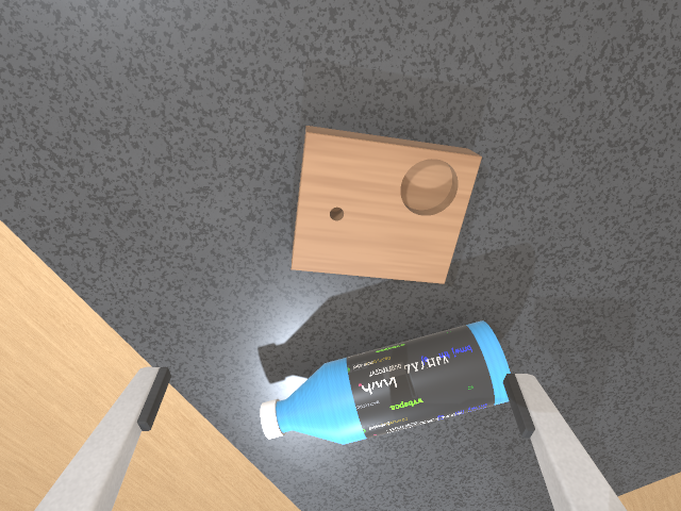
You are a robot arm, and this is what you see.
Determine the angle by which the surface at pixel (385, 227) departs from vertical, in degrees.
90 degrees.
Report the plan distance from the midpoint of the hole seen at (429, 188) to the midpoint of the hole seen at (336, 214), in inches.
2.6 inches.
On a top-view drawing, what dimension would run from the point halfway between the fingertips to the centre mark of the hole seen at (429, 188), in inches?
3.0 inches.
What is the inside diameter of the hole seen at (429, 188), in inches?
1.6 inches.
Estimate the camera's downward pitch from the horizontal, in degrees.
63 degrees.
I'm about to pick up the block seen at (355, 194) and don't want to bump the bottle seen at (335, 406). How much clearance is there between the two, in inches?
1.9 inches.
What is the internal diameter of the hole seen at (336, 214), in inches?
0.4 inches.
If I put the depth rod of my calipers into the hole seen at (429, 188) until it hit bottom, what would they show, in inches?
0.5 inches.
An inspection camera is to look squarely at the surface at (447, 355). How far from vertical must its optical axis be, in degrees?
67 degrees.
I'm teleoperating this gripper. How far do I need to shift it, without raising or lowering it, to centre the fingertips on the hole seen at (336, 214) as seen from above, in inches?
0.9 inches.
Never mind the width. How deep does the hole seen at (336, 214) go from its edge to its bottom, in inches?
0.7 inches.
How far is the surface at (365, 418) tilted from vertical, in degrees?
76 degrees.
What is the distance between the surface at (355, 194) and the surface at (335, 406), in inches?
6.4 inches.
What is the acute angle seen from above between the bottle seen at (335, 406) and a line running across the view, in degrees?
15 degrees.
